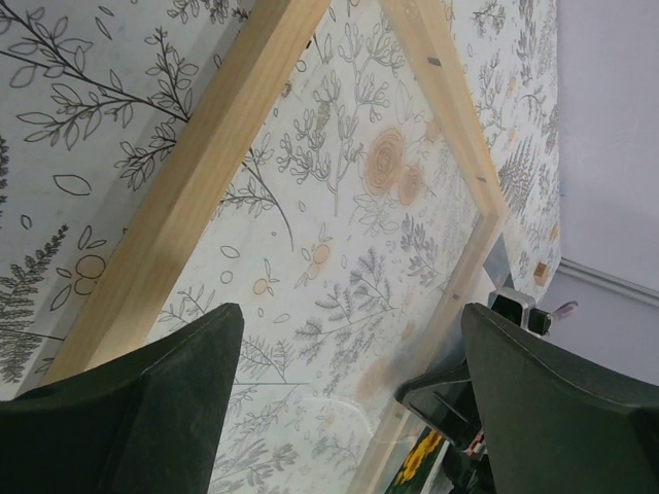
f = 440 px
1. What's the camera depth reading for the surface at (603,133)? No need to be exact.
0.51 metres
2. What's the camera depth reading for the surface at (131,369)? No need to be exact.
0.09 metres
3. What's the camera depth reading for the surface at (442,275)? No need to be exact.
0.39 metres
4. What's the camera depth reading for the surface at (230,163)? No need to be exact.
0.15 metres
